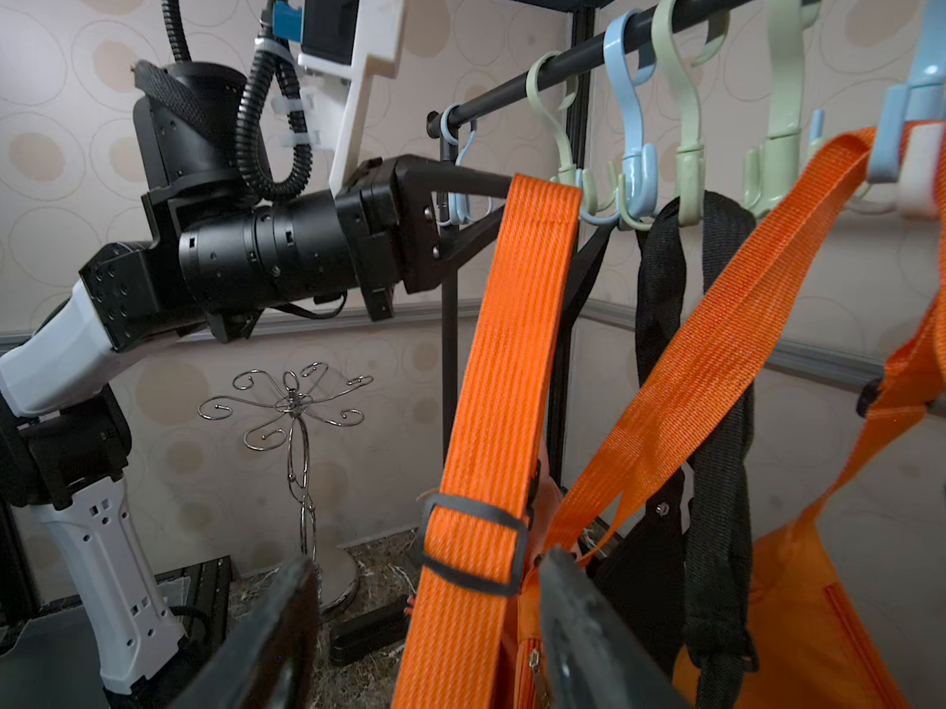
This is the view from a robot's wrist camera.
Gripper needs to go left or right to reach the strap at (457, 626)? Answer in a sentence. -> To line up with the strap at (457, 626), the gripper must shift right.
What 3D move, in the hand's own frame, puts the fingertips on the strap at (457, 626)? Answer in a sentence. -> The hand-frame displacement from the fingertips to the strap at (457, 626) is 10 mm right, 81 mm down and 37 mm forward.
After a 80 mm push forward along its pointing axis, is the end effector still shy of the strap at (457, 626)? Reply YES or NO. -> NO
